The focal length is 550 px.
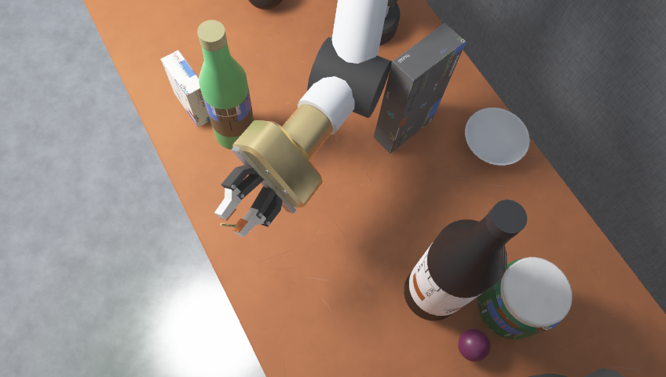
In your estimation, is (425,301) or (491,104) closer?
(425,301)

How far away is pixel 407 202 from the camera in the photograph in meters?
0.783

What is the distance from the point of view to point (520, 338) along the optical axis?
70.4 centimetres

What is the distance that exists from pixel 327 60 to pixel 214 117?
181mm

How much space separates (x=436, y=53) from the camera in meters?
0.653

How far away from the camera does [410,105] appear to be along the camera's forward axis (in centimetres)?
69.9

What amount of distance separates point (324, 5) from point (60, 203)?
115.7 centimetres

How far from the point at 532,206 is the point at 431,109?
0.663ft

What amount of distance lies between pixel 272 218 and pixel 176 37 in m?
0.418

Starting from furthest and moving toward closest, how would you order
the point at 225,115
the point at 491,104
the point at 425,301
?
1. the point at 491,104
2. the point at 225,115
3. the point at 425,301

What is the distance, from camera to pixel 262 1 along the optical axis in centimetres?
86.0

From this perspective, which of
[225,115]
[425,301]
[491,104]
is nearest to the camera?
[425,301]

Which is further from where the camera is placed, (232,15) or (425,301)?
(232,15)

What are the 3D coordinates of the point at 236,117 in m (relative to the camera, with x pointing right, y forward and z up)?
(-0.128, 0.720, 0.094)

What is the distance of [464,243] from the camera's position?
52.0 cm

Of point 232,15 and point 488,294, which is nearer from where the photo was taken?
point 488,294

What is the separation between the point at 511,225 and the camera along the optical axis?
45.3 centimetres

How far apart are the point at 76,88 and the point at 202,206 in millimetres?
1293

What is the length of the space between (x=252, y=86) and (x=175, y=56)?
0.133 meters

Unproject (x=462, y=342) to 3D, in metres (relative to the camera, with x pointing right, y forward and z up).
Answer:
(0.162, 0.681, -0.192)

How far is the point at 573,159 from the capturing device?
1.129 meters

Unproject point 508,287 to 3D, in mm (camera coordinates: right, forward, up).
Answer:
(206, 640, -116)

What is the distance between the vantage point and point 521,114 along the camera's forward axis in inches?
48.06
